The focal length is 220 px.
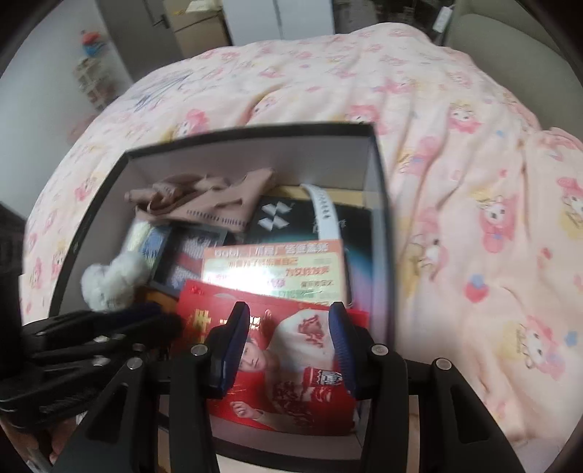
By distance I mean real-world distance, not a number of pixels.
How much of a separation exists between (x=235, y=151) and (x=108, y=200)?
164 mm

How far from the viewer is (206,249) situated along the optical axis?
0.17 metres

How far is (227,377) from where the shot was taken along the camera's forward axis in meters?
0.07

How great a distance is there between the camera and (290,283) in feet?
0.48

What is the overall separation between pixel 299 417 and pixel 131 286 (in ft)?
0.55

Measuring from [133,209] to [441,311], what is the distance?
349 millimetres

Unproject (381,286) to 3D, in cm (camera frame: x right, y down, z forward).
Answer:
(5.4, 2.2, 12.3)

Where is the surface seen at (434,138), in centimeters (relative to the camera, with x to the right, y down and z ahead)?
(19.9, -15.2, 23.2)

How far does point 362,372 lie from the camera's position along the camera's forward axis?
2.67 inches

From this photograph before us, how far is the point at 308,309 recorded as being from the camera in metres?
0.13

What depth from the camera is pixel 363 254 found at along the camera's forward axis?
0.16 metres

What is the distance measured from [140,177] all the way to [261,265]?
8.69 inches

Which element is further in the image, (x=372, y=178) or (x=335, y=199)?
(x=335, y=199)

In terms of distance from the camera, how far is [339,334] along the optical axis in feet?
0.30

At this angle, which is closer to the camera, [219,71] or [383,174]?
[383,174]

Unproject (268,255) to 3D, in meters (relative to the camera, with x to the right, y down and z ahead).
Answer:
(-0.014, 0.004, 0.157)

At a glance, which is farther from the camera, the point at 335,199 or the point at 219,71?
the point at 219,71

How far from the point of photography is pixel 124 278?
0.16 meters

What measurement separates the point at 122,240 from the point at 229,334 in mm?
228

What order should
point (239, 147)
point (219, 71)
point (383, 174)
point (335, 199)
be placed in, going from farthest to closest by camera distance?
1. point (219, 71)
2. point (335, 199)
3. point (239, 147)
4. point (383, 174)

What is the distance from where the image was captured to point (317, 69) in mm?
409

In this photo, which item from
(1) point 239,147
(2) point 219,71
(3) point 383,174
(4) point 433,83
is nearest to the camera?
(3) point 383,174

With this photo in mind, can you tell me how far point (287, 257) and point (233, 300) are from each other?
46 millimetres
